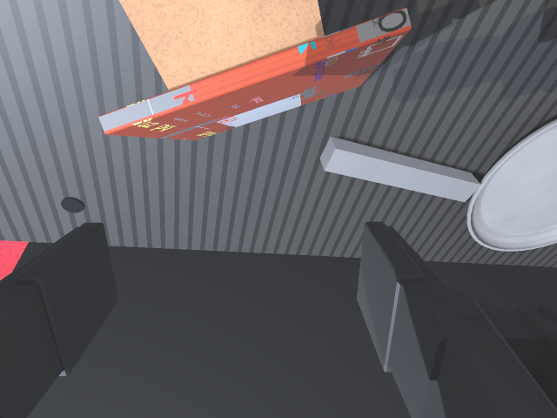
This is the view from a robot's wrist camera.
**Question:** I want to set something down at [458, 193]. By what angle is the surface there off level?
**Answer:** about 0°

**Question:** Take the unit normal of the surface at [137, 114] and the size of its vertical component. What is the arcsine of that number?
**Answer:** about 55°

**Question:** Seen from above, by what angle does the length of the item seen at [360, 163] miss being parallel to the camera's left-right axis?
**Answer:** about 19°

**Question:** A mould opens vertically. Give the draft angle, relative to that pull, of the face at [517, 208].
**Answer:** about 90°

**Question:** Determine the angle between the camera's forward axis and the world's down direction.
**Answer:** about 44°

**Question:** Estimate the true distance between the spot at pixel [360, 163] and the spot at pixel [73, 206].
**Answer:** about 27.1 centimetres

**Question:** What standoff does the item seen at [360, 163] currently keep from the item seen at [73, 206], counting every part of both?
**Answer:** about 22.9 centimetres

